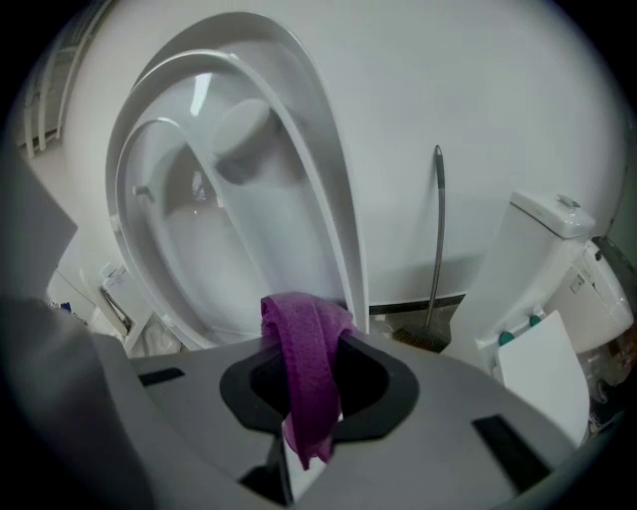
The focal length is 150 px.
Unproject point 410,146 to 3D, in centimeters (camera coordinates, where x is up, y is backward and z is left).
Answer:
(31.6, -35.2, -26.3)

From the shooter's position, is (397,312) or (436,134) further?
(397,312)

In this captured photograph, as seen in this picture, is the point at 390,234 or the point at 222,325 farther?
the point at 390,234

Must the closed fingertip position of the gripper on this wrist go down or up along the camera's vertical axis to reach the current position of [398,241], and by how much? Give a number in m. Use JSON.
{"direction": "up", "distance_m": 0.100}

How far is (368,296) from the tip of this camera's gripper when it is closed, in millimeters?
702

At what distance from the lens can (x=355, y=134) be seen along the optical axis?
358mm

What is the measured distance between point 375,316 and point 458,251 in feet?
1.835

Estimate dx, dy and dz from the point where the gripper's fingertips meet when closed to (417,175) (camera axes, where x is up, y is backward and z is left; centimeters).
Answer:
(29.8, -29.0, -30.9)

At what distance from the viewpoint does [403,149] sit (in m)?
0.361

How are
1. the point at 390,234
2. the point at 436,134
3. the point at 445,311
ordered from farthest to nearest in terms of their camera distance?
the point at 445,311, the point at 390,234, the point at 436,134

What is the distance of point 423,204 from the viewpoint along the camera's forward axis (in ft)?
1.462

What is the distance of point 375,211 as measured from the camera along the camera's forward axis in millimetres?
487

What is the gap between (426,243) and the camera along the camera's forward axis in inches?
20.75

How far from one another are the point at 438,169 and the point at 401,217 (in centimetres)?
19.9

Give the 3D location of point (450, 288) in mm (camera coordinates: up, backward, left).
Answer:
(-188, -662, -699)

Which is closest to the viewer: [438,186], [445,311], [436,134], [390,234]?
[436,134]

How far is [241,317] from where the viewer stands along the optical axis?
303 millimetres

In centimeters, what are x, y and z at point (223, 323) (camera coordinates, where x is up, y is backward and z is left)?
(-17.4, -32.0, 24.5)

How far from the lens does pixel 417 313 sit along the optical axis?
0.759 meters

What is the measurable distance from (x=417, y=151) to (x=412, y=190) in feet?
0.403

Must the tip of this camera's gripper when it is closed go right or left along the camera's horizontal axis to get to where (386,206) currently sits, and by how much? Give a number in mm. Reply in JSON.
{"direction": "right", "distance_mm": 226}

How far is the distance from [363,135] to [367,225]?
290mm

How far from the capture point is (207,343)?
316 mm

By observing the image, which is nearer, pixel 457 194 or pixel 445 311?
pixel 457 194

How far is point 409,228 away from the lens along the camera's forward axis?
505 mm

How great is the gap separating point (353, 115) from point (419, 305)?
93.7 cm

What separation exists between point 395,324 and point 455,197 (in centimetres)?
68.9
